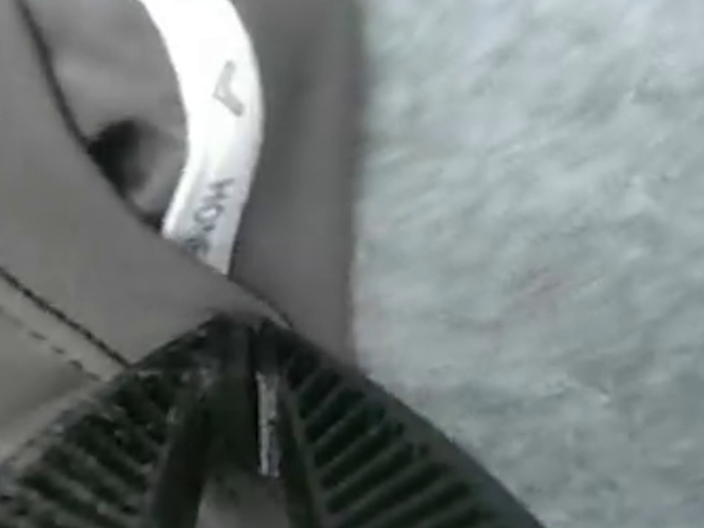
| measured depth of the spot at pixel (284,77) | 113 mm |
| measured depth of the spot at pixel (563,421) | 131 mm |
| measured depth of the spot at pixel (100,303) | 121 mm |
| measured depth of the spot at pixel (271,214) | 119 mm |
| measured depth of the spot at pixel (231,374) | 122 mm |
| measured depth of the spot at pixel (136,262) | 119 mm |
